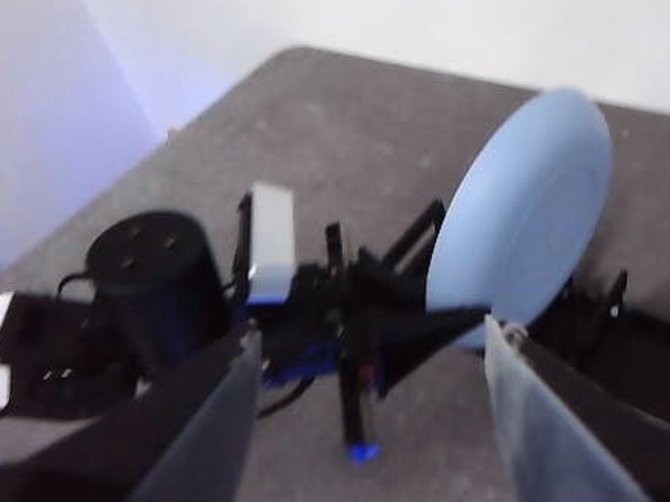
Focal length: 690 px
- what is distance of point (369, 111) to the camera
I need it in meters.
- 1.047 meters
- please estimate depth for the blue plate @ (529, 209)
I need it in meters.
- 0.420 meters
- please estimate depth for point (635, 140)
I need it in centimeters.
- 85.5 centimeters
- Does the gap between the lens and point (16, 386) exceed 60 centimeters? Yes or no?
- No
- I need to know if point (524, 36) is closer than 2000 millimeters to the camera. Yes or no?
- Yes
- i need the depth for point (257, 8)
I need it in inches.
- 49.4 inches
